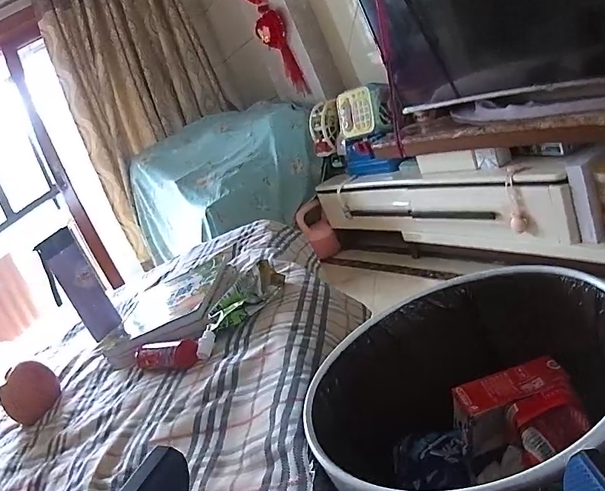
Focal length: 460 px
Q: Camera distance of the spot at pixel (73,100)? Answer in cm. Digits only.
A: 234.9
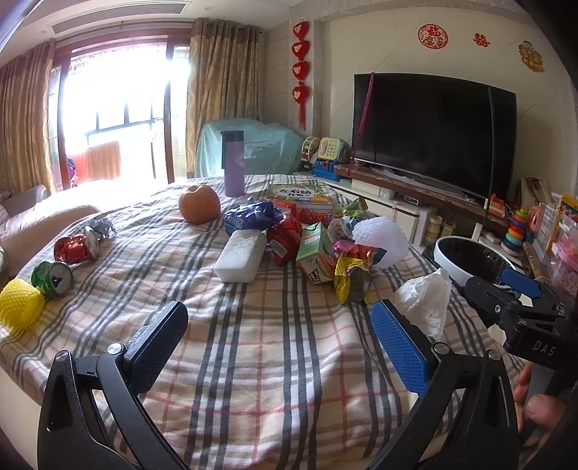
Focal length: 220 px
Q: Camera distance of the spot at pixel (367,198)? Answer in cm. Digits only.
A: 139.9
